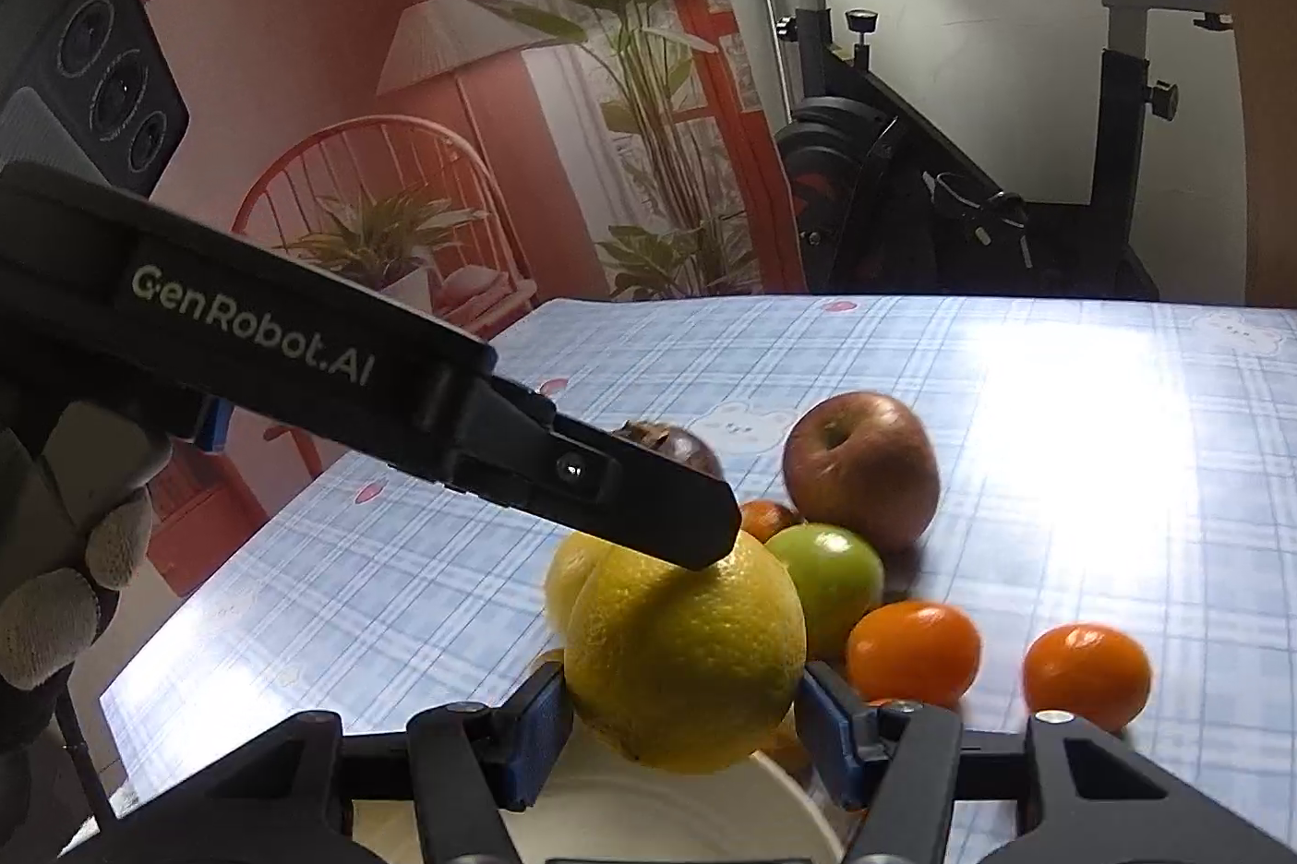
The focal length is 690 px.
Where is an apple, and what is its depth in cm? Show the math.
Position in the image: (857, 460)
Opposite edges: (791, 432), (939, 497)
Size in the image = √((939 - 791)² + (497 - 432)²) = 162 px
Real size ≈ 6.3 cm
Distance = focal length · real size / size in the image = 690 · 6.3 / 162 = 26.8 cm
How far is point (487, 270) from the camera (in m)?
0.948
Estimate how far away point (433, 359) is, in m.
0.080
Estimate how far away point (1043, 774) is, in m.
0.070
